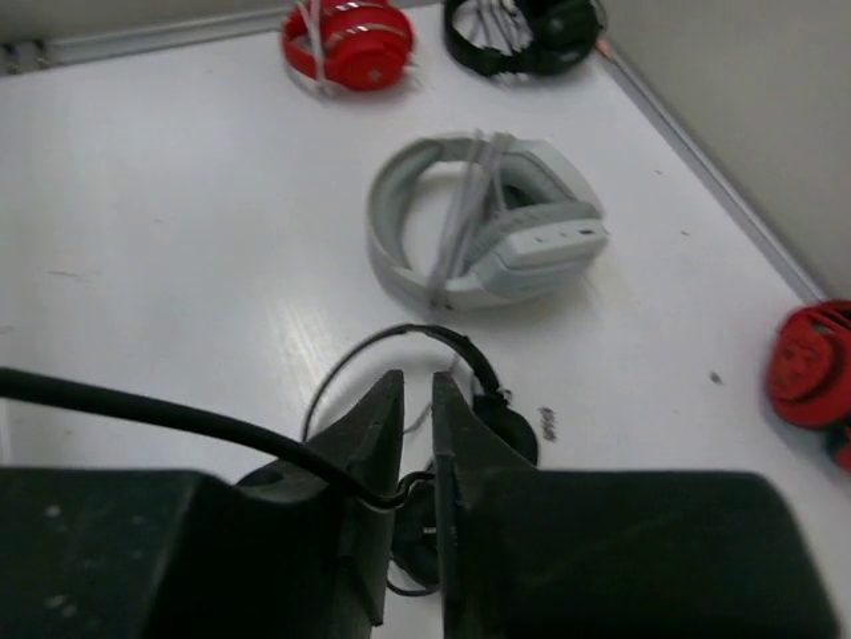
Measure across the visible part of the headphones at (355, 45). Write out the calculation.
Actual size ≈ 13.9 cm
Edge pixels: (282, 45), (412, 45)
Size in the image = 412 − 282 = 130 px
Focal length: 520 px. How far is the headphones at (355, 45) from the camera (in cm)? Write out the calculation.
Distance = focal length × actual size / size in the image = 520 × 13.9 / 130 = 55.6 cm
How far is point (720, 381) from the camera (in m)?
0.468
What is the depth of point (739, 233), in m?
0.556
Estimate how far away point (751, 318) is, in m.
0.505
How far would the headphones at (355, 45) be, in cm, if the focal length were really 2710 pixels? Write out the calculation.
Distance = focal length × actual size / size in the image = 2710 × 13.9 / 130 = 289.8 cm
